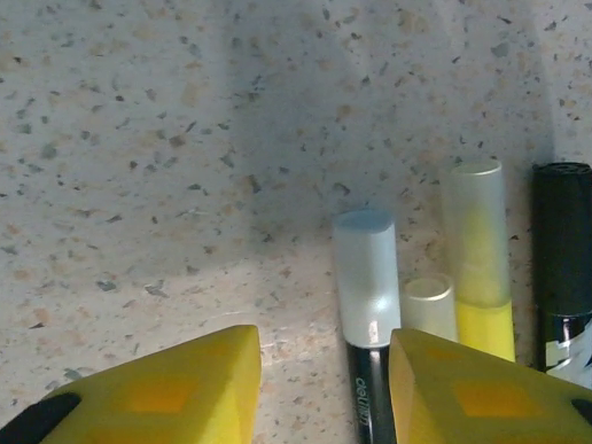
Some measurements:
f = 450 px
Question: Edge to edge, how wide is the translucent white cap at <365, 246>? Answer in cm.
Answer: 1.5

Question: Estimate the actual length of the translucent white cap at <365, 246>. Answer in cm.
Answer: 3.4

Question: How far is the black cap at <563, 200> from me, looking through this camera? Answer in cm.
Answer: 11.0

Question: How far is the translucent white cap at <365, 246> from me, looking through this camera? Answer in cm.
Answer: 10.5

